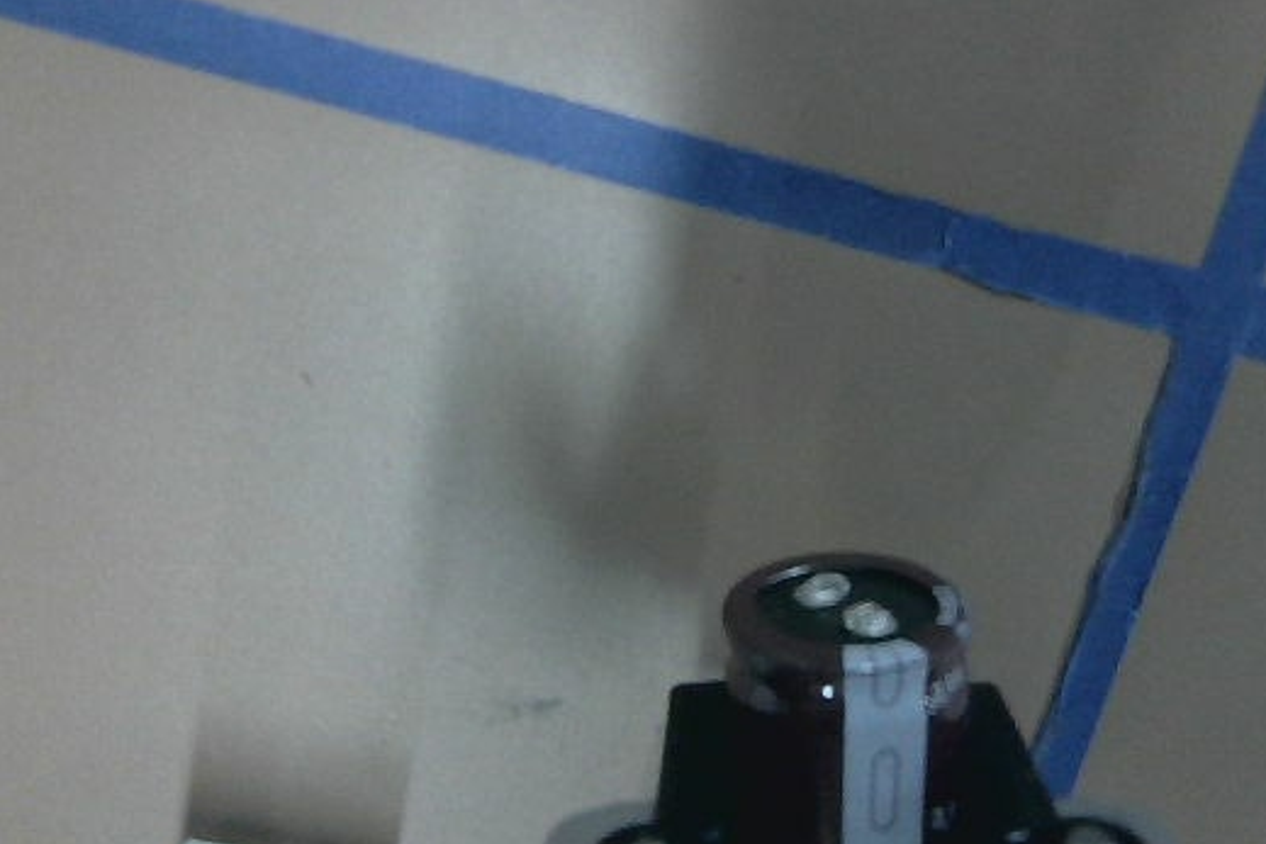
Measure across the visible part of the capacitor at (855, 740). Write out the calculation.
Physical size ≈ 2.6 cm
Opposite edges: (734, 740), (960, 740)
Apparent size = 960 - 734 = 226 px
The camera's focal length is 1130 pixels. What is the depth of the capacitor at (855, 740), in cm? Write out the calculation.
Depth = focal length * physical size / apparent size = 1130 * 2.6 / 226 = 13.0 cm
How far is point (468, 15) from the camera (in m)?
0.161
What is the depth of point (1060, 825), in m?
0.117
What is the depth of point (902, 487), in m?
0.175
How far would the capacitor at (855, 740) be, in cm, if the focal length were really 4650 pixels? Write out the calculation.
Depth = focal length * physical size / apparent size = 4650 * 2.6 / 226 = 53.5 cm
